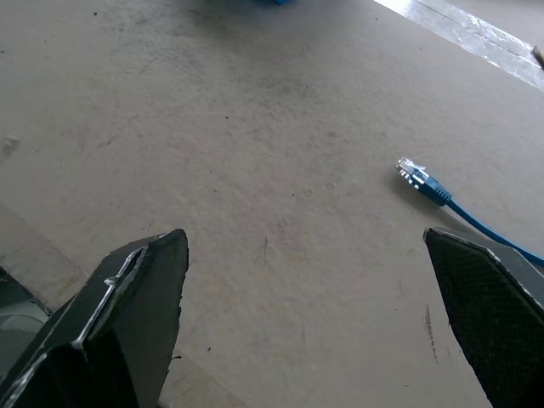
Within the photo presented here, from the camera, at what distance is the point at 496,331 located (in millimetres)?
69

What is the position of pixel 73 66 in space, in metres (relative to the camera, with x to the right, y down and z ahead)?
(-0.143, -0.101, 0.242)

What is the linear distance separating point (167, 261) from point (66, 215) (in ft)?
0.458

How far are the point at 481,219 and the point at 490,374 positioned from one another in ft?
0.603

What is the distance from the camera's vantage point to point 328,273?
0.195 m

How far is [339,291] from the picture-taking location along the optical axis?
0.624 ft

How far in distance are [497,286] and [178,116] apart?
0.699ft

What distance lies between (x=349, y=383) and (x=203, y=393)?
0.239 ft

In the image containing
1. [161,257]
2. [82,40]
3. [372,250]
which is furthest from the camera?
[82,40]

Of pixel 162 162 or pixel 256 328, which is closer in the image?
pixel 256 328

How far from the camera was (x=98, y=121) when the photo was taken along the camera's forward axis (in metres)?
0.223

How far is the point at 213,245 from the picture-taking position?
194 mm

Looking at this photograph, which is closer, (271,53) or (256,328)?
(256,328)

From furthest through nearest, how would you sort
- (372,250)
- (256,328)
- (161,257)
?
(372,250)
(256,328)
(161,257)

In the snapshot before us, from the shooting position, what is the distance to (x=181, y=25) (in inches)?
10.88

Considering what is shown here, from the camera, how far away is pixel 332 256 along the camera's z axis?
20.0 cm

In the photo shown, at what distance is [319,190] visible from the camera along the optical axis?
0.720 feet

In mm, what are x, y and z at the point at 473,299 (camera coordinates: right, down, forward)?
(47, 22, 77)

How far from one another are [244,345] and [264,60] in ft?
0.695

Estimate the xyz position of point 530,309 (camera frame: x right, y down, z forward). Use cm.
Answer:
(4.9, 2.0, 6.2)

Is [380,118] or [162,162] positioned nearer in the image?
[162,162]

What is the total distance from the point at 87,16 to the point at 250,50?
0.136 metres

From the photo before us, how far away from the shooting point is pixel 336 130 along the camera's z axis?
24.5 cm
